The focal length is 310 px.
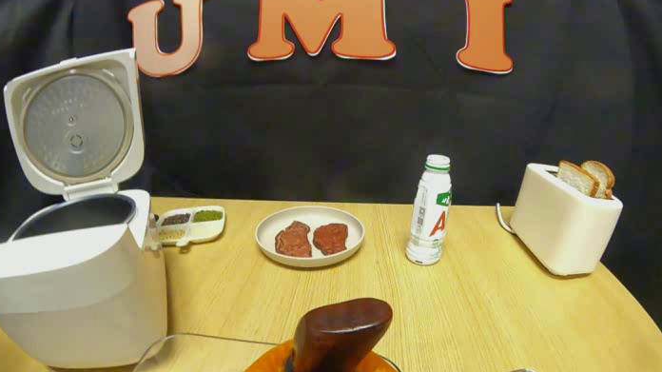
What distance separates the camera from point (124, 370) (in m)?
0.23

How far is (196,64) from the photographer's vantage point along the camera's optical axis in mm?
698

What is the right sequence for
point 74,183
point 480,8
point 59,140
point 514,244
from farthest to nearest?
point 480,8
point 514,244
point 74,183
point 59,140

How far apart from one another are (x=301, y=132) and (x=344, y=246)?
1.213 ft

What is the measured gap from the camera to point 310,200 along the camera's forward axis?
808 mm

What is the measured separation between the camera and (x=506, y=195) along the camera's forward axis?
2.402ft

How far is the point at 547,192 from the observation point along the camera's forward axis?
0.43 meters

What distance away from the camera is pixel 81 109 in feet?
1.05

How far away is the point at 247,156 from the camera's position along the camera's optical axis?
30.81 inches

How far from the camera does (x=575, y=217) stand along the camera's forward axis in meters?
0.35

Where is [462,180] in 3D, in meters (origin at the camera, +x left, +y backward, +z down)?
(-0.337, -0.734, -0.020)

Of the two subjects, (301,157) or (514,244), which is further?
(301,157)

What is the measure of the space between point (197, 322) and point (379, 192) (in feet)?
1.84

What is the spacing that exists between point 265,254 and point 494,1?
855mm

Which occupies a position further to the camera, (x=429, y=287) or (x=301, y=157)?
(x=301, y=157)

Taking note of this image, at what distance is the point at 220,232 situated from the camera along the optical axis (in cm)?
56.1

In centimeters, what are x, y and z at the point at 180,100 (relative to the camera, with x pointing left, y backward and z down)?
(41.0, -74.2, -27.5)

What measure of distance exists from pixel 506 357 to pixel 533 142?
638mm

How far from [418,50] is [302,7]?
297 mm

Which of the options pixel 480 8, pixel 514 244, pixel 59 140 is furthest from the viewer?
pixel 480 8

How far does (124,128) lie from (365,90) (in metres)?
0.52

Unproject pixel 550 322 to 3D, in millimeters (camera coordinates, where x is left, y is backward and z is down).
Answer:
(-296, -290, 196)
